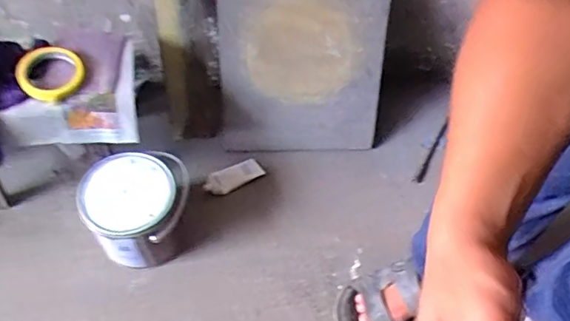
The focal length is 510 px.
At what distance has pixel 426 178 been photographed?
1055mm

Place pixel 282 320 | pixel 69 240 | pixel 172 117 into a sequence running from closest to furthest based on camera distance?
pixel 282 320 → pixel 69 240 → pixel 172 117

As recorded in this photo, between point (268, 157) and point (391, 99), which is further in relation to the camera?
point (391, 99)

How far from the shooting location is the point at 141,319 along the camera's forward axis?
0.882 meters

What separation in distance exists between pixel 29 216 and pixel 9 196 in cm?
5.3

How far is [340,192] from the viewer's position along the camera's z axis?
1.039m

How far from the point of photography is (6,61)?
0.858 m

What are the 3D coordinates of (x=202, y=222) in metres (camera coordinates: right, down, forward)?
(-0.159, 0.119, 0.974)

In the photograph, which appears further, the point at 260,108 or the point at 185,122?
the point at 185,122

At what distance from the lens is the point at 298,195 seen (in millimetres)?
1032

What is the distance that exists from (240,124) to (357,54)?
0.263 meters

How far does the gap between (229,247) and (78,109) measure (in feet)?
1.201

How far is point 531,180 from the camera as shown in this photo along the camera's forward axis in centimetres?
32.3

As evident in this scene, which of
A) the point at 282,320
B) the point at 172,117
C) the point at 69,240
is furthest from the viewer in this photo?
the point at 172,117

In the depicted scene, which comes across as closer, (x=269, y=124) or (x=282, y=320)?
(x=282, y=320)

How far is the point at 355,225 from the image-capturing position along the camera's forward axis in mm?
1003

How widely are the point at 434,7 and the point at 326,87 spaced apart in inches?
11.63

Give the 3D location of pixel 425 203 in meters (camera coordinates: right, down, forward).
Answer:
(0.285, 0.088, 1.028)

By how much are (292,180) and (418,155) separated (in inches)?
11.79

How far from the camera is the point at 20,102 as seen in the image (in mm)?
774

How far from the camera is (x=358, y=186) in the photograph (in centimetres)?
104.9

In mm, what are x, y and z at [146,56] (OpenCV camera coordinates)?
(-292, -220, 1071)

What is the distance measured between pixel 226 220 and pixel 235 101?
0.763 feet
